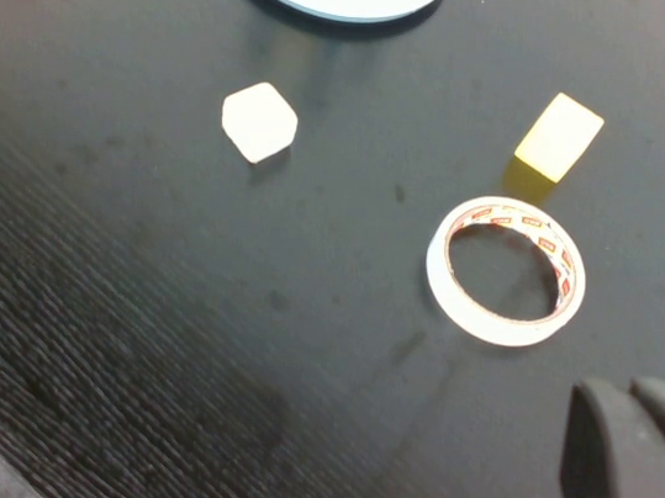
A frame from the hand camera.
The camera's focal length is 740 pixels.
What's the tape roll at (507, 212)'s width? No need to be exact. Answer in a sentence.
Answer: A grasp on the tape roll at (507, 212) requires a jaw opening of about 93 millimetres.
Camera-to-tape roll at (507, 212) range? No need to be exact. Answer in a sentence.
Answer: Relative to the camera, the tape roll at (507, 212) sits at a depth of 479 millimetres.
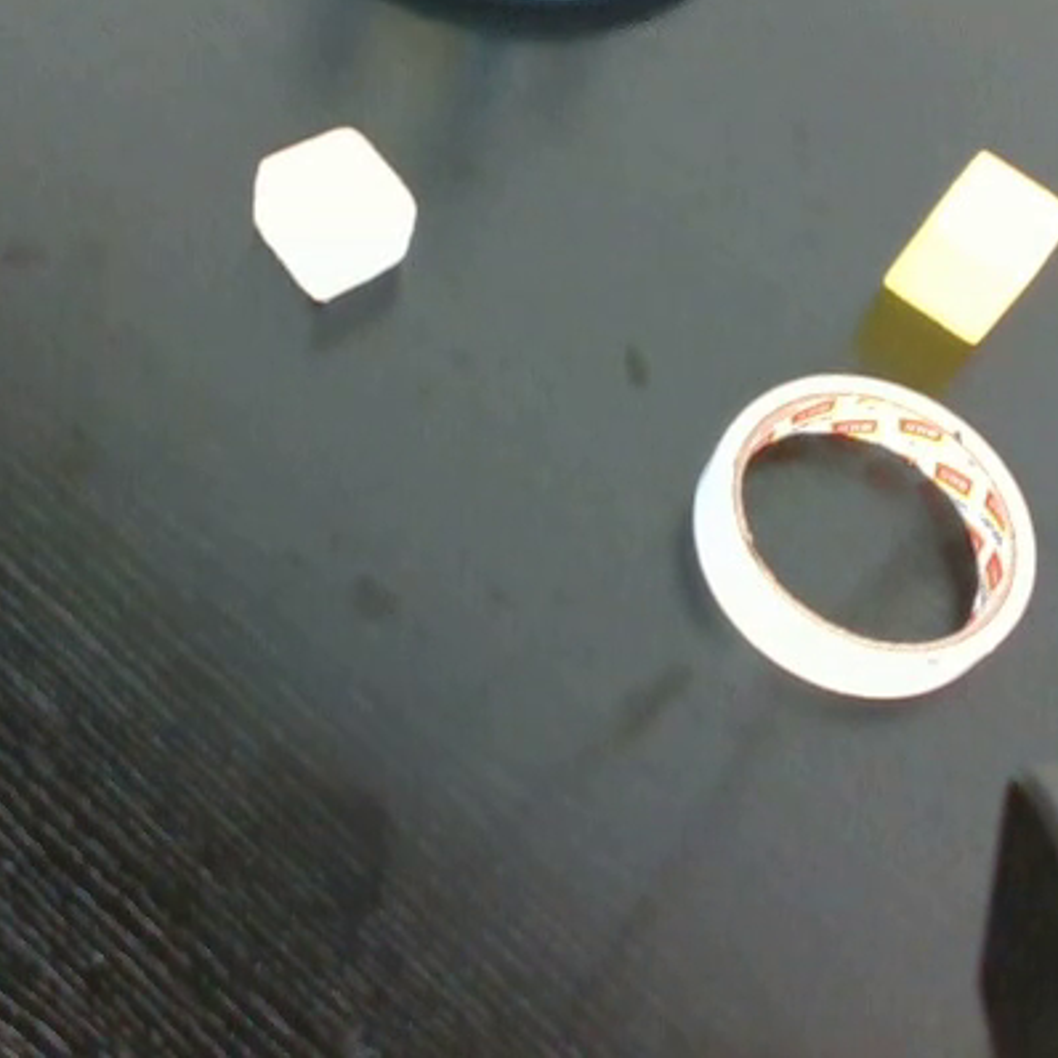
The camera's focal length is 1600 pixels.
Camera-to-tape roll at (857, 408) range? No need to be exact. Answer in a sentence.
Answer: Relative to the camera, the tape roll at (857, 408) sits at a depth of 478 millimetres.
